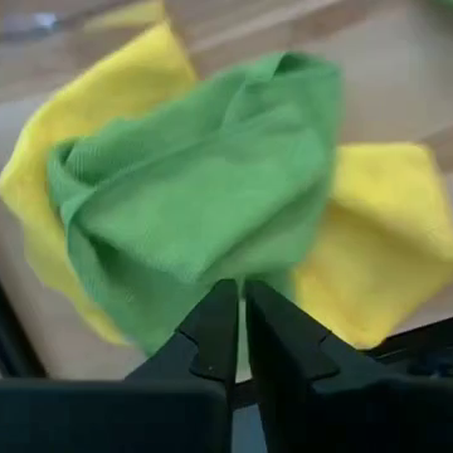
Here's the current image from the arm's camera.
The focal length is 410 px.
The horizontal direction the green cloth at [189, 190] must move in the image to reach the yellow microfiber towel at [385, 258] is right.
In this shot, the vertical image direction of the green cloth at [189, 190] with respect to the yellow microfiber towel at [385, 258] is up.
